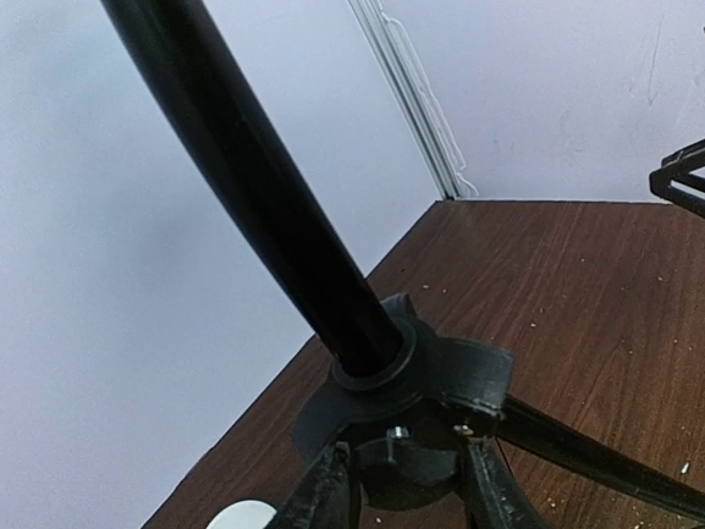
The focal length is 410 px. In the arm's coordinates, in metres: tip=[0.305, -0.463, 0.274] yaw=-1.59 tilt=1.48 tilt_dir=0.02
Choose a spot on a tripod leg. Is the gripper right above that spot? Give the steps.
Tripod leg: pixel (528, 429)
Where the gripper would land: (406, 462)
Gap right in the picture ~ 0.030 m
Gap up in the picture ~ 0.011 m
Picture right, in the arm's axes = (cos(yaw), sin(yaw)) = (cos(-1.59), sin(-1.59)) = (-0.019, -1.000)
Picture up, in the arm's axes = (-sin(yaw), cos(yaw)) = (1.000, -0.019)
Move = gap right * picture right + gap up * picture up = 0.030 * (-0.019, -1.000) + 0.011 * (1.000, -0.019) = (0.010, -0.030) m
New position = tip + move = (0.305, -0.463) + (0.010, -0.030) = (0.315, -0.493) m
Length of the move = sqrt(0.010**2 + (-0.030)**2) = 0.032 m
Lined up (within 0.02 m)? 0.032 >= 0.02, so no
